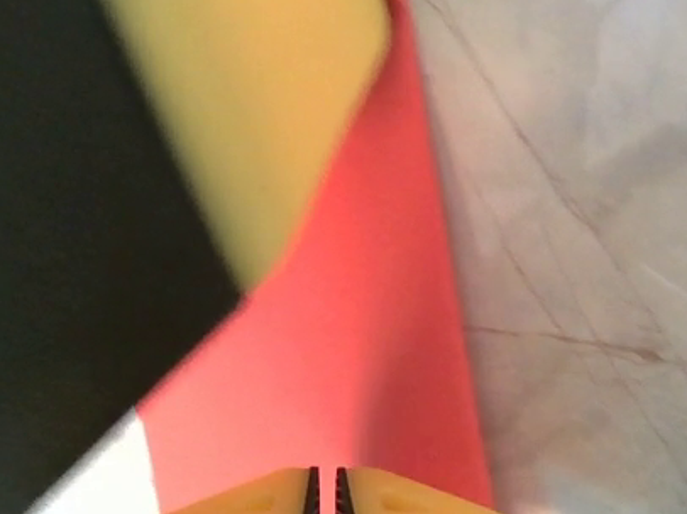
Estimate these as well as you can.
i need the depth for point 335,109
In m, please. Leave out the unit. 0.065
Give the depth of point 78,235 relative to the camera. In m, please. Leave out the unit. 0.049
Along the viewing direction, how far away is point 527,396? In m, please. Leave out the unit. 0.087
depth of point 684,413
In m, please. Leave out the unit. 0.075
Camera-to-point 308,367 range? In m, please. Leave out the unit. 0.107
What's the range from the camera to point 420,491? In m, please. Leave out the unit. 0.081
how far away is point 308,367 from point 684,413
In m, please. Leave out the unit. 0.054
How far into the scene is point 547,350, counting from the camera? In m, please. Leave out the unit. 0.083
